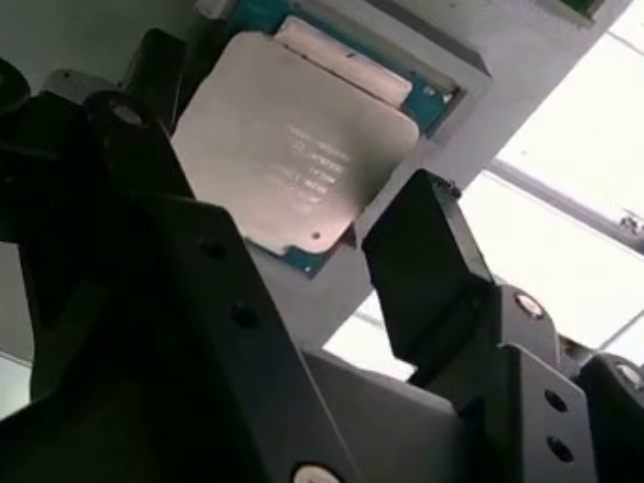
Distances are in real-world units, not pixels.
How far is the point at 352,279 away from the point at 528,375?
88 mm

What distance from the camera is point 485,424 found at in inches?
3.75

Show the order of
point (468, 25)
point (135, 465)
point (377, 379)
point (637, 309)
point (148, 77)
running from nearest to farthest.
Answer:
point (135, 465) < point (377, 379) < point (148, 77) < point (468, 25) < point (637, 309)

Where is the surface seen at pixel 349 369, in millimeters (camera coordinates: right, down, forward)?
(3, 15, 92)

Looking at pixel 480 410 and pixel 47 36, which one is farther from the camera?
pixel 47 36

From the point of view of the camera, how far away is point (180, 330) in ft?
0.25

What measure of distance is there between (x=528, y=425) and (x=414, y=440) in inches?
0.53

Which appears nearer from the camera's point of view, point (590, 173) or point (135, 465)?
point (135, 465)

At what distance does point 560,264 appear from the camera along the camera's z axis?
19.8 centimetres

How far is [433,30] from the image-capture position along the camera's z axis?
147 millimetres

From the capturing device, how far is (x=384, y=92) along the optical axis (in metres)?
0.14

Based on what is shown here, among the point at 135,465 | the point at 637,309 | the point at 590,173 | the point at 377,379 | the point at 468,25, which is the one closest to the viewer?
the point at 135,465

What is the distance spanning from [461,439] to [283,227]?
77 mm

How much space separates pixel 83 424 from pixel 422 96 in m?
0.10

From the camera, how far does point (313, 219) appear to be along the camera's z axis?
0.526ft

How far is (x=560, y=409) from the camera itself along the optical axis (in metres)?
0.10

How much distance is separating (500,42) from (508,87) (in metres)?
0.01

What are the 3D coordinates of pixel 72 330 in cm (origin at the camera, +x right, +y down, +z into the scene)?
(-3.3, 1.2, 9.7)

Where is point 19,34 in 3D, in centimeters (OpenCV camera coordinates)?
(-6.3, -4.3, 14.6)

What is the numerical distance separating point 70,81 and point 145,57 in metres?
0.02

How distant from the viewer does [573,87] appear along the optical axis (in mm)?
168

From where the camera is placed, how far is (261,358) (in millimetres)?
76

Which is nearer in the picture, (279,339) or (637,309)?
(279,339)
